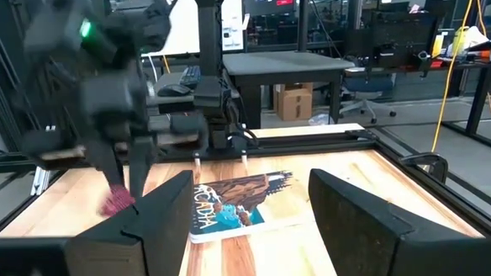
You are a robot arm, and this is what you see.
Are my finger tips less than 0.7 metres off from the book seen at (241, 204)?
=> Yes
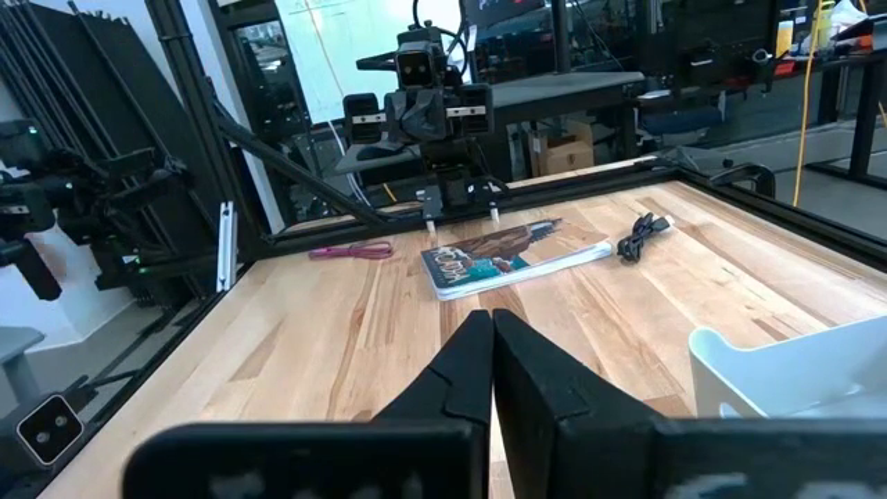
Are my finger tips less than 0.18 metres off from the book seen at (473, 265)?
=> No
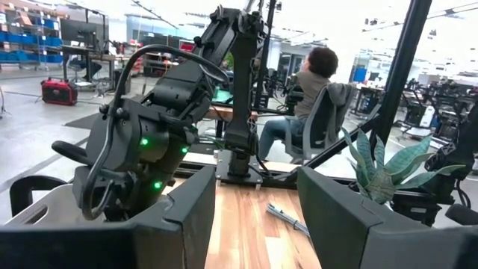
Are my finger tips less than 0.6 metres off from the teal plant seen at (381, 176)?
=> Yes
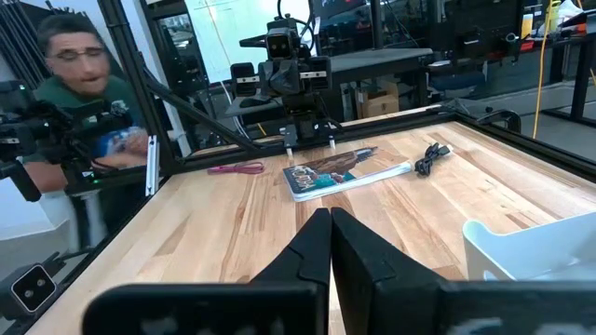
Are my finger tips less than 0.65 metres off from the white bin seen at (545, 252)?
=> Yes
